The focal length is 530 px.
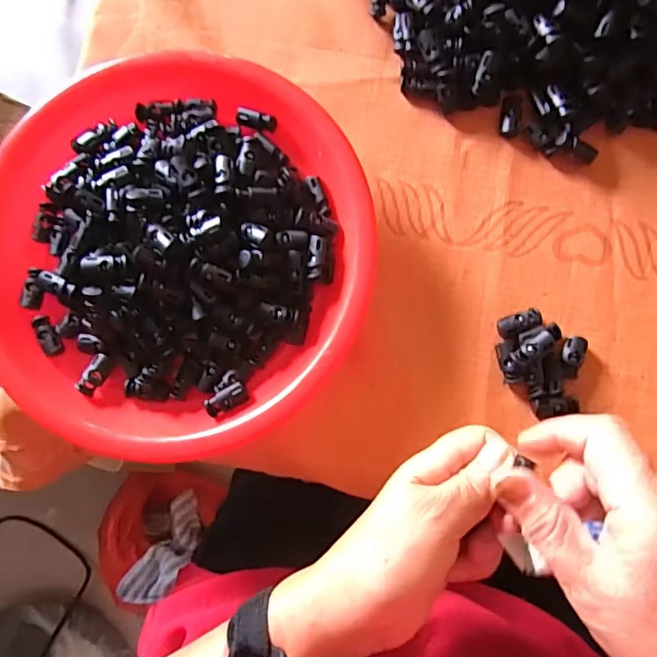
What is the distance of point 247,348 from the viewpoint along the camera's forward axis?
335 millimetres

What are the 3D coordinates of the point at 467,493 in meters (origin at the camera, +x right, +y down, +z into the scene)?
(0.069, 0.082, 0.263)

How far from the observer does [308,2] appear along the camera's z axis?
15.43 inches

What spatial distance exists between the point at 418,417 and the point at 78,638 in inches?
30.10

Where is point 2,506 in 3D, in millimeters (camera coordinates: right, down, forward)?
(-662, 362, 1069)

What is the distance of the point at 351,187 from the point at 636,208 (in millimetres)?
191

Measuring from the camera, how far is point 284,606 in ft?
0.848

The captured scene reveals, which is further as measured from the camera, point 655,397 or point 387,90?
point 387,90

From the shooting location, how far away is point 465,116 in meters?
0.370

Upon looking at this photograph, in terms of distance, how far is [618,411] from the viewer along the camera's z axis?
0.332 metres

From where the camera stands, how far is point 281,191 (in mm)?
339

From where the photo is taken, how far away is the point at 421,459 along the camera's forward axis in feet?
0.908

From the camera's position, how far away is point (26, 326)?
0.345m

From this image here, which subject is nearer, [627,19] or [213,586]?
[627,19]

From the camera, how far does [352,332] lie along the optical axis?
32.1 cm

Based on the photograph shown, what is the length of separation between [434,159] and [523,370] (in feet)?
0.510

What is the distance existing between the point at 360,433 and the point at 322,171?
17.4 cm

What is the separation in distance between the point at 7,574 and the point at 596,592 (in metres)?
1.007

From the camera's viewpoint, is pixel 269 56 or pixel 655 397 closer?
pixel 655 397

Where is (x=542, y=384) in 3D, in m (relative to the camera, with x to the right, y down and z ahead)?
(0.133, 0.035, 0.329)
